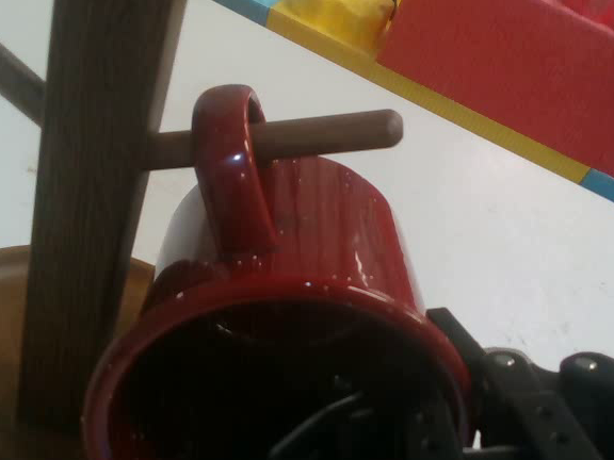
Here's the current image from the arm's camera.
Input: From where this photo was taken, how far away is the spot at column 194, row 83 in inches?
Output: 18 inches.
Input: Compute the depth of the spot at column 494, row 252 in camera coordinates. Measure in inches.
Output: 17 inches.
Input: Find which of the spot at column 64, row 174 and the spot at column 94, row 323 lies farther from the camera.
Output: The spot at column 94, row 323.
Input: Say how far the spot at column 64, row 174 is from the spot at column 299, row 51. Measure in inches.
Output: 16 inches.
Input: Work out how far the spot at column 484, row 22 is from the camera's viewpoint. Measure in inches.
Output: 28 inches.
Input: distance camera the spot at column 566, row 78
Measure in inches.
Output: 28 inches.
